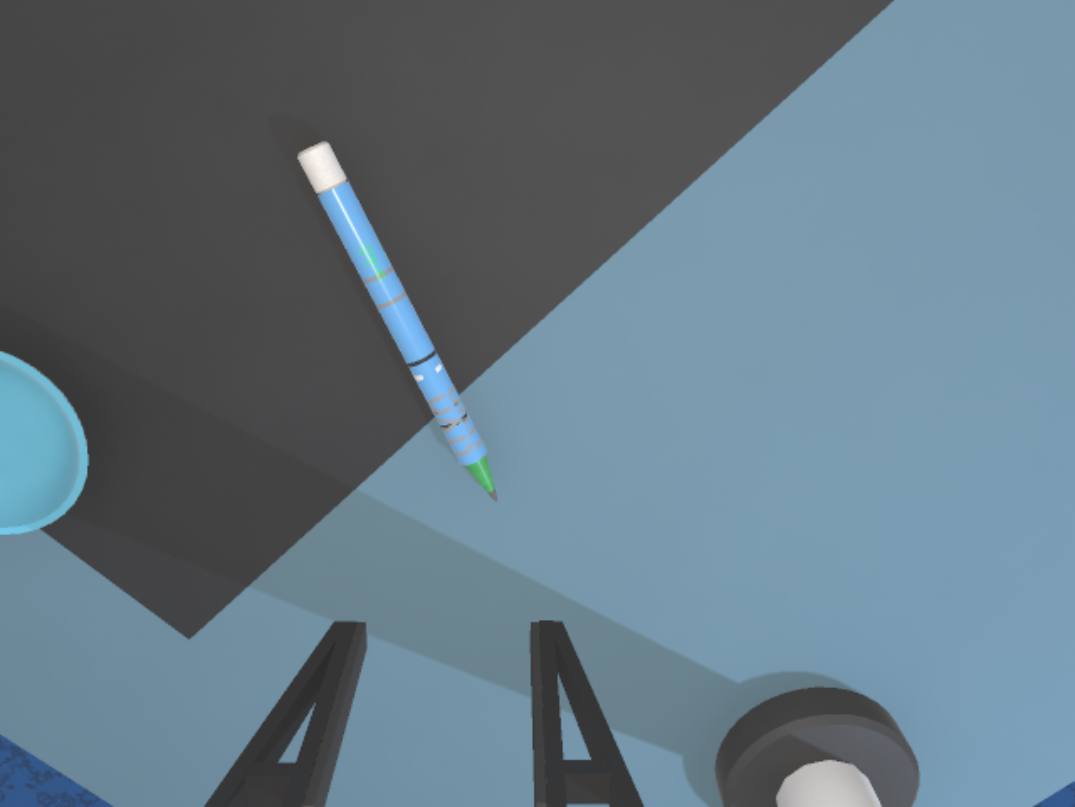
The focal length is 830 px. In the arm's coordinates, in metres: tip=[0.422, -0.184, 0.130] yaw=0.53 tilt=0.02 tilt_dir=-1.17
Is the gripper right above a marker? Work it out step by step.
Marker: pixel (395, 308)
Where the gripper would land: (489, 307)
Gap right in the image ≈ -0.033 m
Gap up in the image ≈ 0.003 m
Image right, in the arm's axes = (cos(yaw), sin(yaw)) = (cos(0.53), sin(0.53)) = (0.863, 0.506)
Image up, in the arm's axes = (-sin(yaw), cos(yaw)) = (-0.506, 0.863)
Move = gap right × image right + gap up × image up = -0.033 × (0.863, 0.506) + 0.003 × (-0.506, 0.863) = (-0.030, -0.014) m
New position = tip + move = (0.422, -0.184) + (-0.030, -0.014) = (0.392, -0.198) m
Distance to move = √((-0.030)² + (-0.014)²) = 0.033 m
Lined up (within 0.02 m)? 0.033 ≥ 0.02, so no
